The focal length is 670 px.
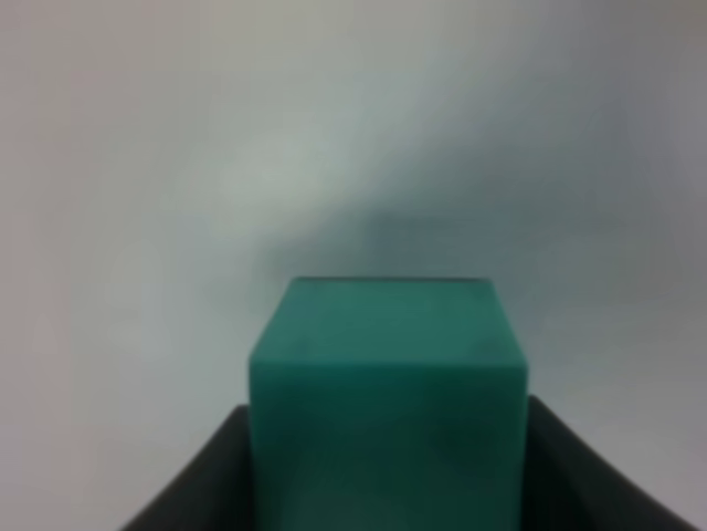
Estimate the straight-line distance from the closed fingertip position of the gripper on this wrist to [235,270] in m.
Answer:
0.068

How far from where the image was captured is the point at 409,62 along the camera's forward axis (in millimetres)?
159

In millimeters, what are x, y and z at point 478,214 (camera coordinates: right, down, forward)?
(30, -13, 165)

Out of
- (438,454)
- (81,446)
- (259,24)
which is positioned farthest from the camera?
(81,446)

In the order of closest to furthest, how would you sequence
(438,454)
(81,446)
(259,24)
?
1. (438,454)
2. (259,24)
3. (81,446)

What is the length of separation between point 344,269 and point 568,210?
0.057m

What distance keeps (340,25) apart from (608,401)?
0.114m

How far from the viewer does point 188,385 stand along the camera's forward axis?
0.179 metres

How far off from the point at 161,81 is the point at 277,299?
0.197ft

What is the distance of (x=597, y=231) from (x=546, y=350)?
0.032 m

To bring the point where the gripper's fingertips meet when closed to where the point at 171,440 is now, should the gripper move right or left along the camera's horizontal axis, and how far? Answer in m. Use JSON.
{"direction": "left", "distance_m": 0.032}

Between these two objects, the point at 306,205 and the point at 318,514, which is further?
the point at 306,205

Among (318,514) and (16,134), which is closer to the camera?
(318,514)

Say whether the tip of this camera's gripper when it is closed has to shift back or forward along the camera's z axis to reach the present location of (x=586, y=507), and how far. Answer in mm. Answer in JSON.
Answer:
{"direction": "back", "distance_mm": 22}

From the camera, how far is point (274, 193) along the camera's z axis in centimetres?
16.7

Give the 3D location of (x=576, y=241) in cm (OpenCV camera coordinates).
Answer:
(5.4, -0.6, 16.5)

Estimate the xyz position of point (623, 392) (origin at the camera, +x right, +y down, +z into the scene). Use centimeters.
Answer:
(6.8, 3.2, 17.2)

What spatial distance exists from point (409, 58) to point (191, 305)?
8.2cm

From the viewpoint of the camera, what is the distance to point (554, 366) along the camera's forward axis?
17.1cm

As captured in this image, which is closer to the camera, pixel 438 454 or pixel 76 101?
pixel 438 454

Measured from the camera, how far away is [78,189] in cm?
17.1

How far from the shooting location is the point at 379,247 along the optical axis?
0.169 m

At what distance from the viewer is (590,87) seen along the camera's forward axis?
158 millimetres

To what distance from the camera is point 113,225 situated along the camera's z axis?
17.2cm

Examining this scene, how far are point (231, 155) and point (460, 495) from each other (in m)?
0.099

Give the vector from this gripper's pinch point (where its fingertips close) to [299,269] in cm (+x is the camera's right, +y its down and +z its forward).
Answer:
(-1.7, -2.9, 5.1)

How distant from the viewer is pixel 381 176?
0.165 m
